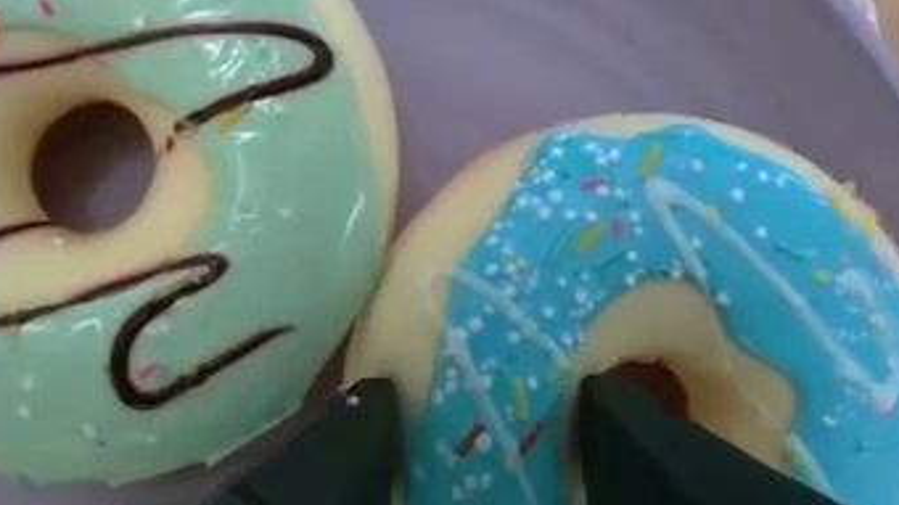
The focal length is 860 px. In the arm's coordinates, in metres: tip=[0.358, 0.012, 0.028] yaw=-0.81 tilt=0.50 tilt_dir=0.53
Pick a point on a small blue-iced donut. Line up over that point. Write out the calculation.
Small blue-iced donut: at (641, 239)
Going straight down, the gripper lands at: (495, 419)
Gap right in the image: about 0.015 m
Gap up in the image: about 0.022 m
Image right, in the arm's axes = (cos(yaw), sin(yaw)) = (cos(-0.81), sin(-0.81)) = (0.689, -0.724)
Image up, in the arm's axes = (-sin(yaw), cos(yaw)) = (0.724, 0.689)
Move = gap right * image right + gap up * image up = 0.015 * (0.689, -0.724) + 0.022 * (0.724, 0.689) = (0.026, 0.004) m
Goal = tip + move = (0.358, 0.012) + (0.026, 0.004) = (0.384, 0.016) m
Distance to move = sqrt(0.026^2 + 0.004^2) = 0.026 m
Lined up before the move (within 0.02 m)? 0.026 >= 0.02, so no
